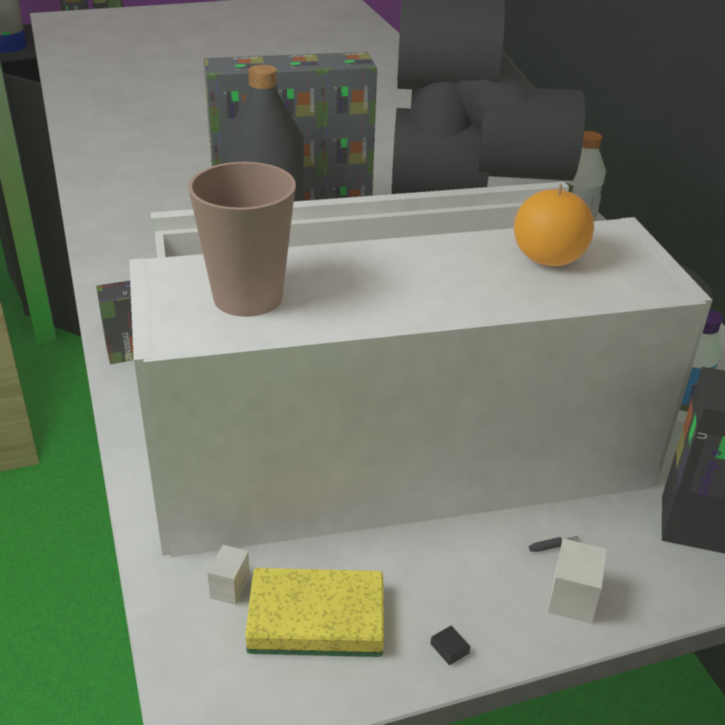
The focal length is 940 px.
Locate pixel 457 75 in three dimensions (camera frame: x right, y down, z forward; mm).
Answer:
(104, -317, 1035)

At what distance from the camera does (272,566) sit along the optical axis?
2.826 feet

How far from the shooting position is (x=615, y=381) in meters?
0.856

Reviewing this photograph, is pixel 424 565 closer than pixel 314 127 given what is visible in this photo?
Yes

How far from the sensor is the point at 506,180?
1525 millimetres

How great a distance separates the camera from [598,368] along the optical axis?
0.842m

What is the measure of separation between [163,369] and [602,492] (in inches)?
18.35

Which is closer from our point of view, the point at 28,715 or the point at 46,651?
the point at 28,715

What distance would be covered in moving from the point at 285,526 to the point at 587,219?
39.3 cm

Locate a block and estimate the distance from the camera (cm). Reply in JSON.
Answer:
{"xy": [450, 644], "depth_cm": 78.5}

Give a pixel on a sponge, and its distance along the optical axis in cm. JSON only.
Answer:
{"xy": [316, 612], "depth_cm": 79.0}

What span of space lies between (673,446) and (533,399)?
0.251 meters

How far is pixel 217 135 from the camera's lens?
1123 millimetres

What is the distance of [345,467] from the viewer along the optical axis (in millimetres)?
847

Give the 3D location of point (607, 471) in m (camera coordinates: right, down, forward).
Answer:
(0.242, 0.108, 0.928)

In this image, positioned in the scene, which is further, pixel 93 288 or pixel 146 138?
pixel 146 138

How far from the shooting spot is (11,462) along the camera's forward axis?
6.630 feet

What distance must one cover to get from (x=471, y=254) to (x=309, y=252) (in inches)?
5.96

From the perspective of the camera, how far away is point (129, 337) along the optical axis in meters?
1.085
